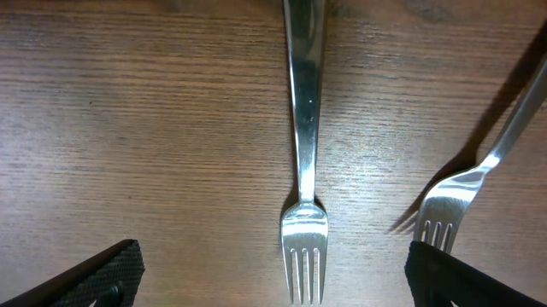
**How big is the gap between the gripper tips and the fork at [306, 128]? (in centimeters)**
5.5

